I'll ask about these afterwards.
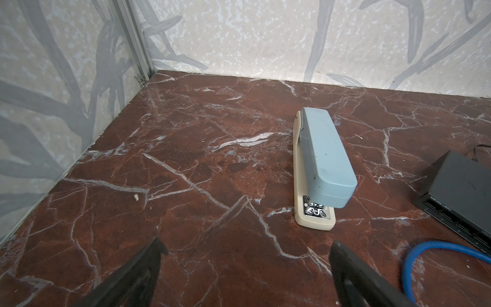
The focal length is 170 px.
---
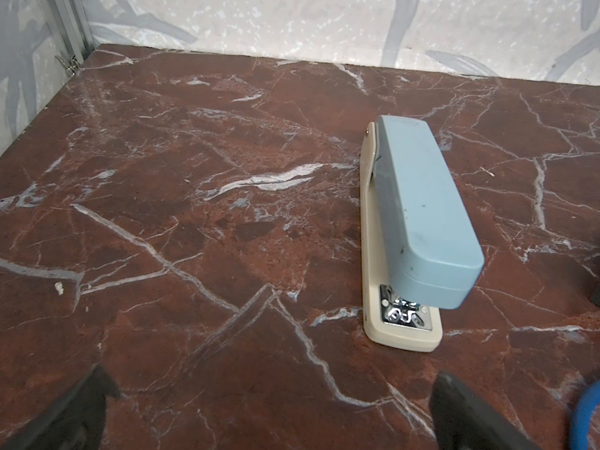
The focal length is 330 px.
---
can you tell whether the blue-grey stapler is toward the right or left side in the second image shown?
right

